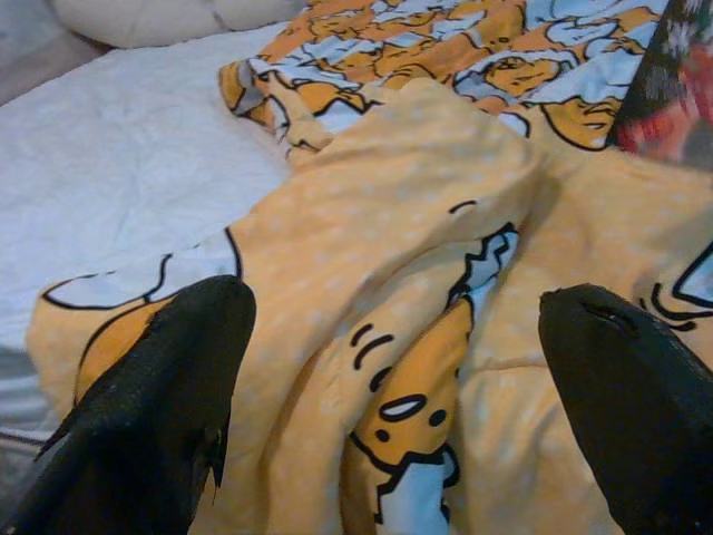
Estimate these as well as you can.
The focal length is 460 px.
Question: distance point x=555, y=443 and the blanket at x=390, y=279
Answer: Roughly 0.133 m in a straight line.

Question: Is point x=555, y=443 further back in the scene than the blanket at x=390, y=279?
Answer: no

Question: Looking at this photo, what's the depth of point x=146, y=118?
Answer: Point x=146, y=118 sits about 0.838 m away.

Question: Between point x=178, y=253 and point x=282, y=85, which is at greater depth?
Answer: point x=282, y=85

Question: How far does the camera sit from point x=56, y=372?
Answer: I'd estimate 0.352 m.

